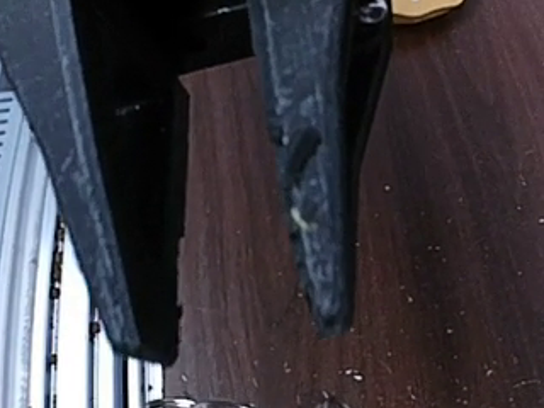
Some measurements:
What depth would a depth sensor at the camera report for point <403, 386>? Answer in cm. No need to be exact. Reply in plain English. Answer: That's 35 centimetres.
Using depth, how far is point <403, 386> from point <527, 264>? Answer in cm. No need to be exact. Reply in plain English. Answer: Around 13 centimetres.
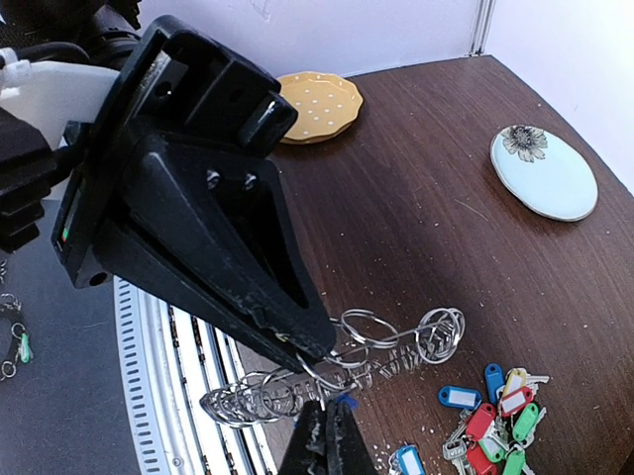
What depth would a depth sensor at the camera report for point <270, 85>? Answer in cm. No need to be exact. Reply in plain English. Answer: That's 11 centimetres.
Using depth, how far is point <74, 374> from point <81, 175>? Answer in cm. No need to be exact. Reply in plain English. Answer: Around 40 centimetres.
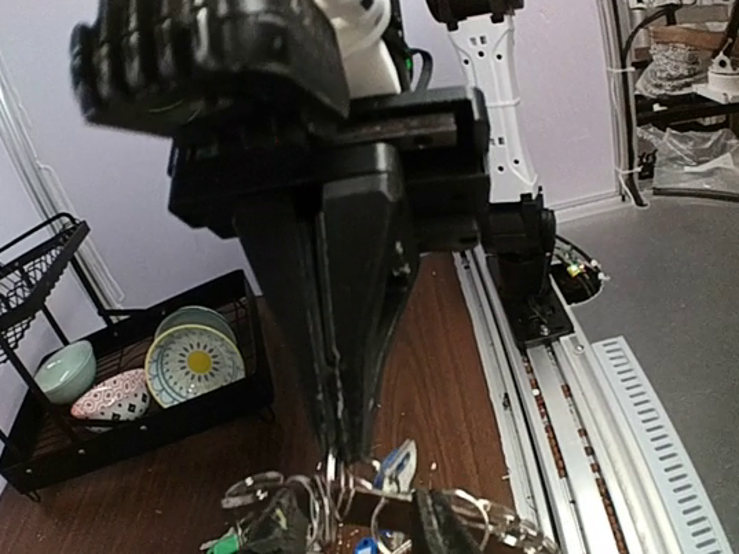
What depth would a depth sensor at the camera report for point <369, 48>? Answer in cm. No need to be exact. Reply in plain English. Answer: That's 10 centimetres.
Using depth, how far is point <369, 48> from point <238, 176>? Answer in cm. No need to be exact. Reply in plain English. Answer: Around 5 centimetres.
